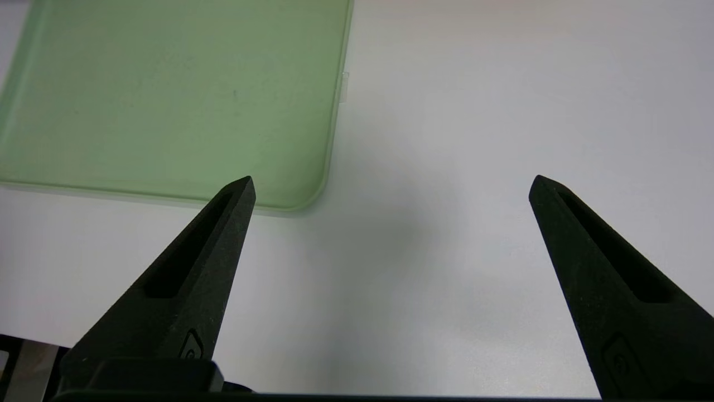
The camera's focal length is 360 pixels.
[request] Can you estimate how far point x=188, y=327 is from the bench at x=474, y=139? Give it in centimetres.
[reply] 27.6
[request] From the camera, how far is the bench at x=474, y=139? Give it in centimetres.
[reply] 30.4
[request] Quick sanity check: point x=188, y=327 more than 5cm out from the camera? Answer yes or no.
[reply] yes
[request] i need the depth for point x=190, y=68
Give it in centimetres.
[reply] 36.9
[request] Estimate the distance between the camera and point x=486, y=253. Give it in centimetres.
[reply] 28.2
